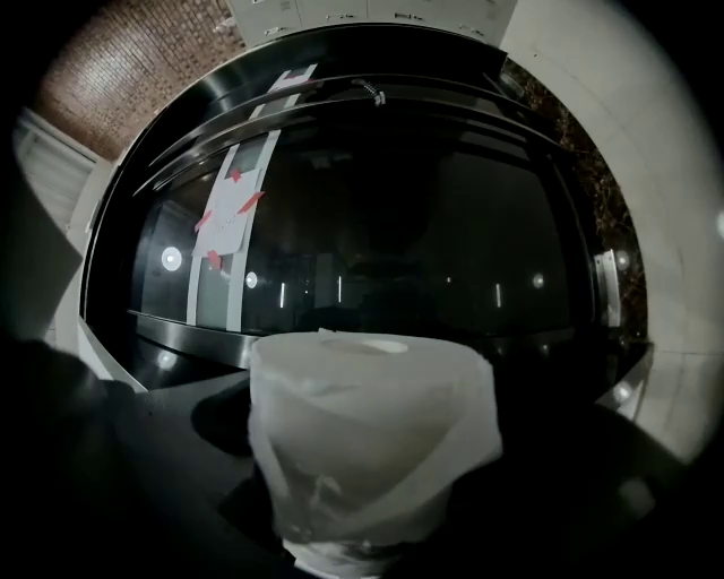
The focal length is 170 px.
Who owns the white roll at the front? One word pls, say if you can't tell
Unknown
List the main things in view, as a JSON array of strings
["white roll", "dark glossy panel", "white paper sheet", "red tape pieces", "brown brick-like surface"]
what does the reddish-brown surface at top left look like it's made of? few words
Small bricks, by the look
what's the real distance the white paper notice at [232, 204] to the spot at pixel [290, 323]
44.0 cm
Is the white paper notice at [232, 204] less than 94 cm away from where the picture was taken? Return a boolean.
True
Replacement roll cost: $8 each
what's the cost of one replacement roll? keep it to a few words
$8 each
